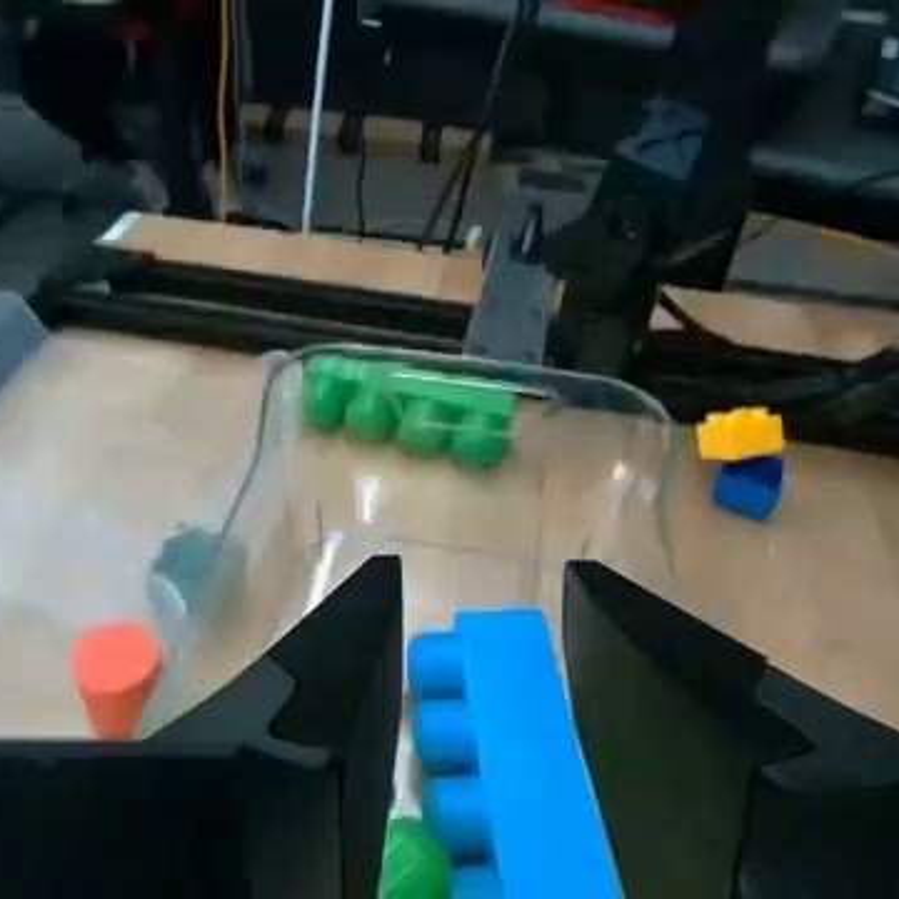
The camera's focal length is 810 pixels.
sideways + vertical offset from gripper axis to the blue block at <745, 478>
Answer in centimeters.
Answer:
right: 18.2 centimeters, then down: 10.4 centimeters
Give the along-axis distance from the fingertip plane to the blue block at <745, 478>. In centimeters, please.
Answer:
31.2 centimeters
